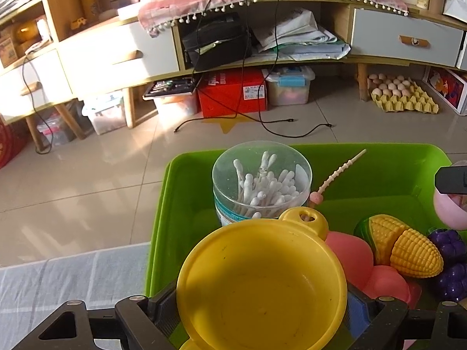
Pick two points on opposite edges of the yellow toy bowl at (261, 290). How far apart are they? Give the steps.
Physical size ≈ 7.5 cm
Opposite edges: (176, 295), (345, 281)
Size in the image = √((345 − 176)² + (295 − 281)²) = 170 px
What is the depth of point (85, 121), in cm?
93.6
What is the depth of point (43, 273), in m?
0.235
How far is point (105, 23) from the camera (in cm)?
66.7
